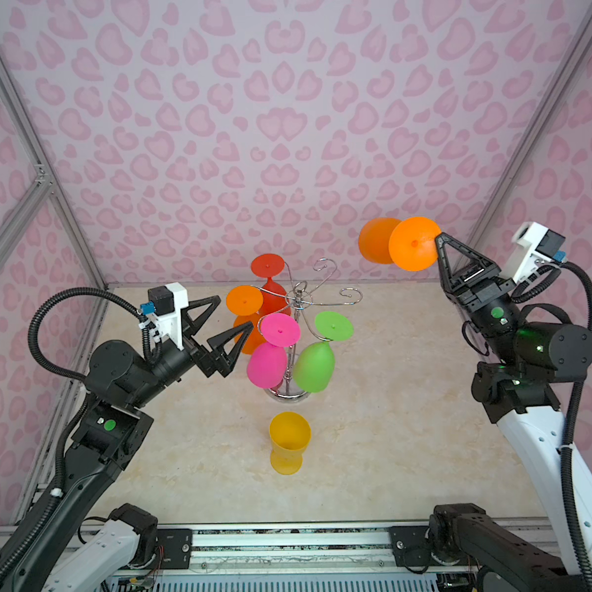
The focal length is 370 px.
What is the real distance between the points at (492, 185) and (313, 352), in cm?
72.7
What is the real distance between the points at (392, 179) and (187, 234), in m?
0.599
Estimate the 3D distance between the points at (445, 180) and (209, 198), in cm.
64.1
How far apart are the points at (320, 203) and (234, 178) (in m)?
0.252
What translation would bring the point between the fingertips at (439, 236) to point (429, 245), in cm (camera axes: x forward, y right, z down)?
0.4, -1.2, 1.2
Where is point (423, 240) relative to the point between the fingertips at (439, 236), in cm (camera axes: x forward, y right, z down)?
0.3, -2.2, 0.5
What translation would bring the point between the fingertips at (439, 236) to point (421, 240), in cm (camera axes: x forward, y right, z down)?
0.3, -2.5, 0.5
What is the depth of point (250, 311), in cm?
73.3
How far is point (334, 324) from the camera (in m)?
0.699
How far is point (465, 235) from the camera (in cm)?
113.2
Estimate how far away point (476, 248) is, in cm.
113.2
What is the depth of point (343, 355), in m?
1.051
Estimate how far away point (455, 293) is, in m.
0.502
